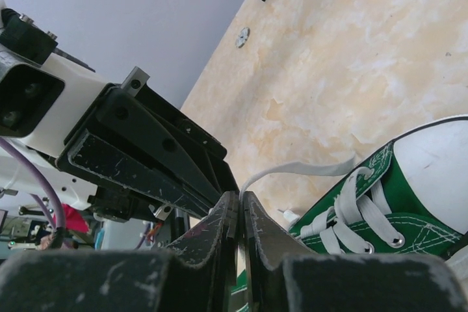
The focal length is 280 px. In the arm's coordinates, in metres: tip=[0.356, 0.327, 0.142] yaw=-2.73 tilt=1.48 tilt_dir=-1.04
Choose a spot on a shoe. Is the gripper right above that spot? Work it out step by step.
Shoe: pixel (428, 198)
Going straight down, the gripper lands at: (321, 222)
Error right in the image ≈ 0.062 m
Error up in the image ≈ -0.001 m
Image right, in the arm's axes = (cos(yaw), sin(yaw)) = (cos(-2.73), sin(-2.73)) = (-0.916, -0.400)
Image up, in the arm's axes = (-sin(yaw), cos(yaw)) = (0.400, -0.916)
Move = error right × image right + error up × image up = 0.062 × (-0.916, -0.400) + (-0.001) × (0.400, -0.916) = (-0.057, -0.024) m
New position = tip + move = (0.356, 0.327) + (-0.057, -0.024) = (0.299, 0.303) m
Length of the move = √((-0.057)² + (-0.024)²) = 0.062 m
Lined up (within 0.02 m)? 0.062 ≥ 0.02, so no
